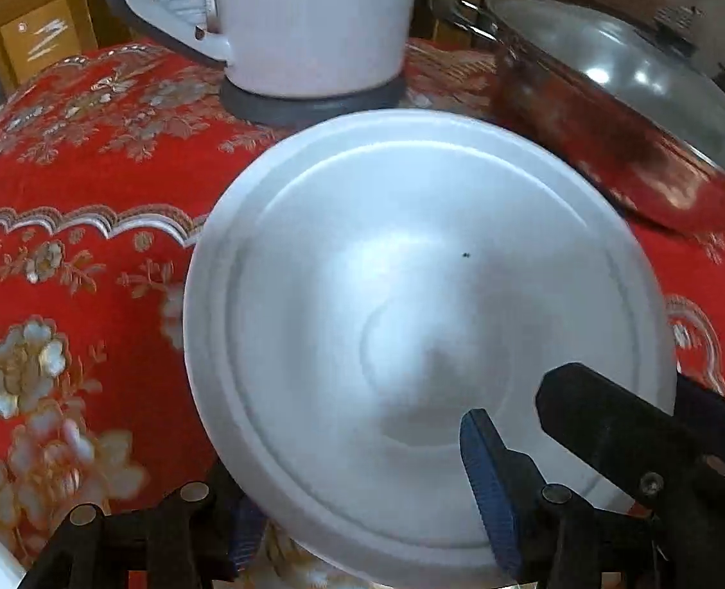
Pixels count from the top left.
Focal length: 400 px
the white plate at (416, 346) distance from viewpoint ... 6 inches.
shallower of pixel (212, 21) and pixel (185, 418) ... Pixel (185, 418).
farther one between pixel (370, 249) and pixel (383, 14) ... Pixel (383, 14).
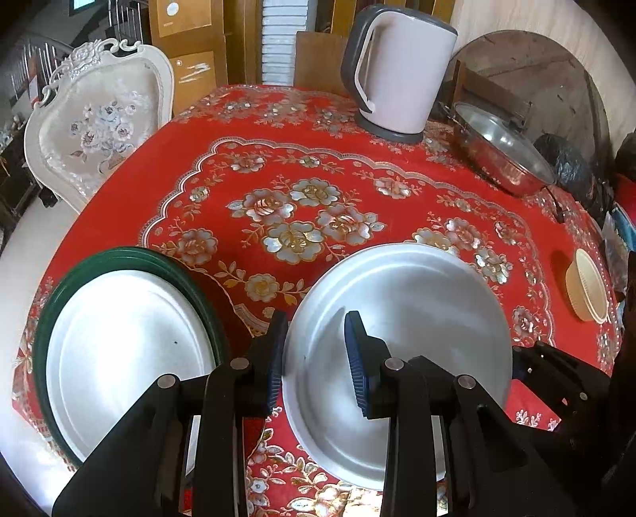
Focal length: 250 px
the silver metal plate at (413, 318) distance from viewpoint ... 6 inches.
shallower of the green-rimmed white plate at (119, 350) and the lidded steel pan at (501, 155) ... The green-rimmed white plate.
farther one between pixel (516, 219) and pixel (266, 104) ... Pixel (266, 104).
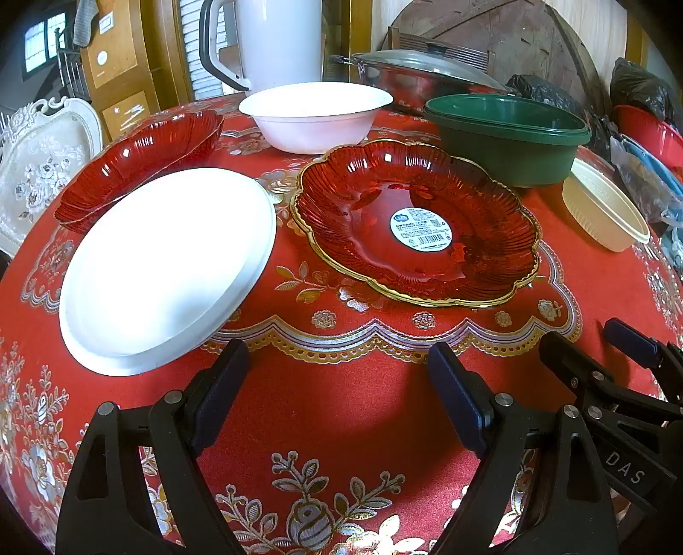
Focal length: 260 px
the green bowl at (508, 137) distance from viewpoint ... 6 inches.
shallower of the white bowl at (167, 265) and the lidded steel pot at (418, 73) ... The white bowl.
farther one between pixel (228, 143) and pixel (454, 449) ... Pixel (228, 143).
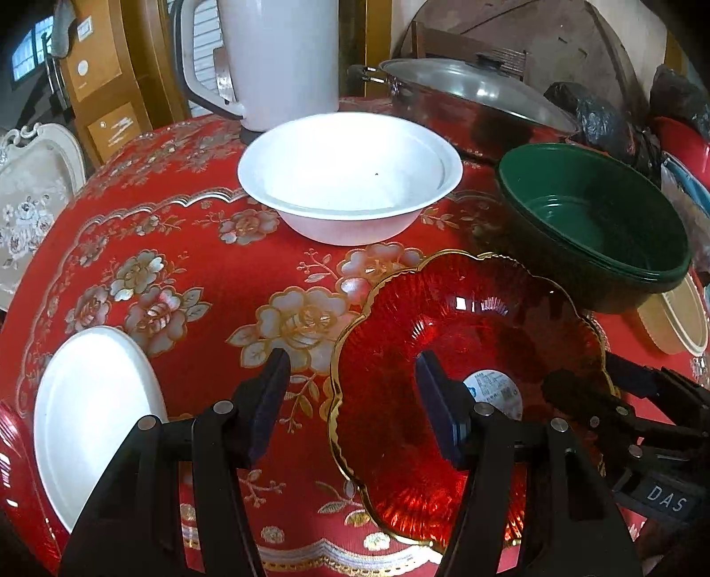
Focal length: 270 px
the table at (213, 275) distance from viewpoint ... 7 inches.
shallower of pixel (498, 159) and pixel (325, 525) ... Pixel (325, 525).
farther one between pixel (481, 170) and pixel (155, 441) ... Pixel (481, 170).
